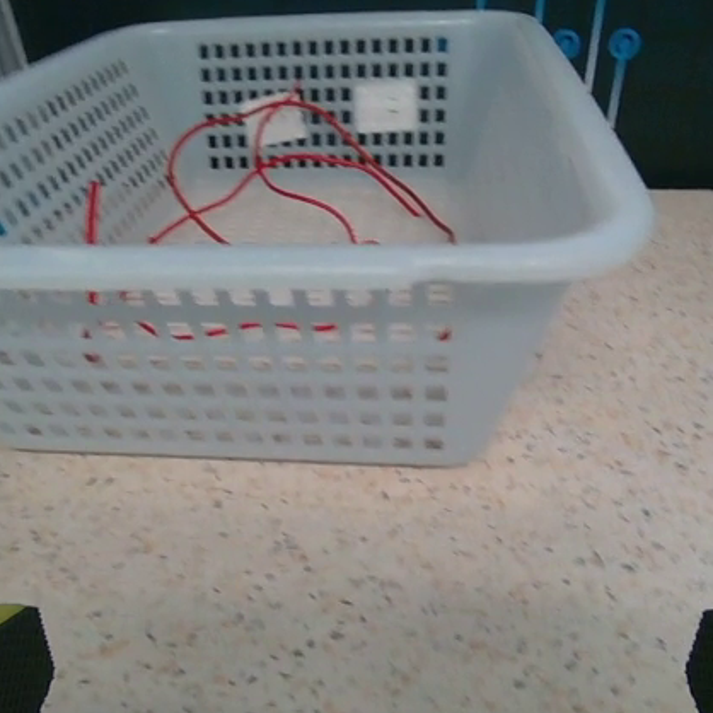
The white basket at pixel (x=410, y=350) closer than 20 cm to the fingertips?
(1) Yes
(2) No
(1) Yes
